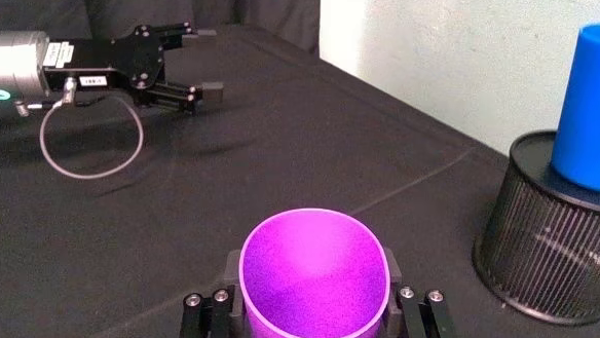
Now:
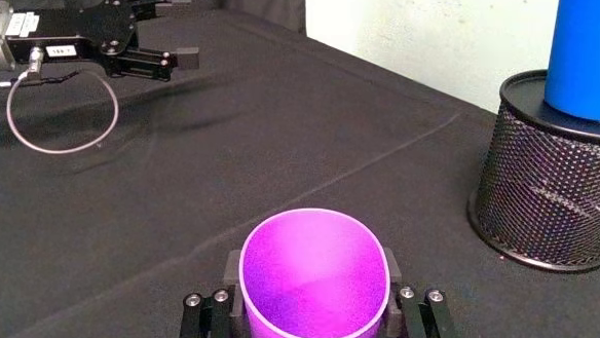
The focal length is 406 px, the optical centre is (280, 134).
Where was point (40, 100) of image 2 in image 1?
[63, 114]
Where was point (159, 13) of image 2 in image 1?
[185, 44]
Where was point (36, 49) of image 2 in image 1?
[70, 79]
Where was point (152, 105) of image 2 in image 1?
[171, 126]
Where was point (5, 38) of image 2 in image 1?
[42, 68]
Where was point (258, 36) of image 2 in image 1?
[273, 56]
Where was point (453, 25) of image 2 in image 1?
[464, 52]
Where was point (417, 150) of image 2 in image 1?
[426, 189]
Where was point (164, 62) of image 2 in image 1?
[191, 97]
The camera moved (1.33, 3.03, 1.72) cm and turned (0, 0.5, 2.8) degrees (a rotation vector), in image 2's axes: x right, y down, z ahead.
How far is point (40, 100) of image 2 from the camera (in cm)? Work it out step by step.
Same point in image 1: (63, 114)
Lens distortion: small
Corrected for the turn = (63, 114) rotated by (0, -0.5, -2.8) degrees = (58, 125)
Shift in y = 125 - 100 = 25 px
Pixels from centre = 125 - 134 = -9 px
Depth = (focal length · move down - pixels from centre · move ahead) / shift = (406 · 3.03 - (-9) · 1.72) / 25 = (1230.18 - (-15.48)) / 25 = 1245.66 / 25 = 49.8 cm
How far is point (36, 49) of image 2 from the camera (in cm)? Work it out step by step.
Same point in image 1: (70, 79)
Lens distortion: small
Corrected for the turn = (70, 79) rotated by (0, -0.5, -2.8) degrees = (63, 89)
Shift in y = 89 - 49 = 40 px
Pixels from centre = 89 - 134 = -45 px
Depth = (focal length · move down - pixels from centre · move ahead) / shift = (406 · 3.03 - (-45) · 1.72) / 40 = (1230.18 - (-77.4)) / 40 = 1307.58 / 40 = 32.7 cm
